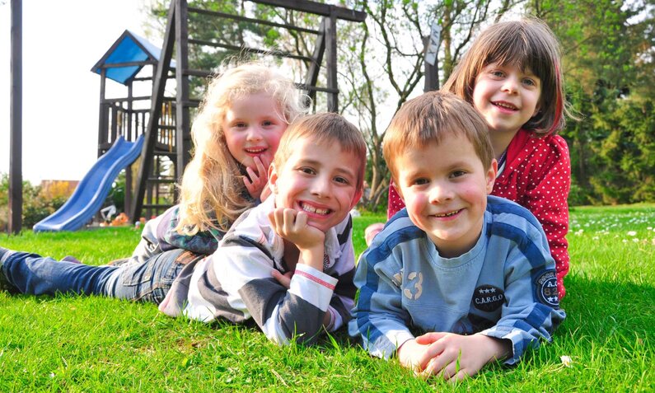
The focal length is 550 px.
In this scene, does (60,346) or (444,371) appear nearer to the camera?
(444,371)

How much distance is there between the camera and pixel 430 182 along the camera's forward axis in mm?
1689

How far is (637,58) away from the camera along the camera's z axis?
19.6 metres

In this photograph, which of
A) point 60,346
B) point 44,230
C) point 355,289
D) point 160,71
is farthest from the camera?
point 44,230

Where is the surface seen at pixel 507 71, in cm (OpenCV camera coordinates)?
(80, -56, 247)

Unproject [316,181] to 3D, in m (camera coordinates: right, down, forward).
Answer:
(-0.04, -0.05, 1.98)

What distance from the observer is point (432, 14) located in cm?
1369

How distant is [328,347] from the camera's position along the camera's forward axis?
196 centimetres

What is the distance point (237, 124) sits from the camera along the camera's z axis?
2719mm

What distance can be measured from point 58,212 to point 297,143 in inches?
366

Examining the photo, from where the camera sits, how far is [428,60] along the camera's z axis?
6.46 meters

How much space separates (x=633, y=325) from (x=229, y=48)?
560 cm

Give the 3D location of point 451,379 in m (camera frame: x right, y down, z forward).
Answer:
(0.34, 0.49, 1.50)

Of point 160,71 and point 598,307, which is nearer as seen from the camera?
point 598,307

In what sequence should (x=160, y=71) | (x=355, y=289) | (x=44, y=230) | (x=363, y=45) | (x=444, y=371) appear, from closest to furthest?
(x=444, y=371)
(x=355, y=289)
(x=160, y=71)
(x=44, y=230)
(x=363, y=45)

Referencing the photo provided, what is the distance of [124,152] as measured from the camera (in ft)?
38.2

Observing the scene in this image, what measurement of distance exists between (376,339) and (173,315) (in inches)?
38.7

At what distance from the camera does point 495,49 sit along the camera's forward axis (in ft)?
8.13

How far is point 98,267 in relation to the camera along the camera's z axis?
3.09 meters

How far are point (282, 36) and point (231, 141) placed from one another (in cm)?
1332

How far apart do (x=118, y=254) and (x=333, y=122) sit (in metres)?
3.09

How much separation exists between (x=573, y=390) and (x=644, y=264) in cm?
195

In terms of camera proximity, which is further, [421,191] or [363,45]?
[363,45]
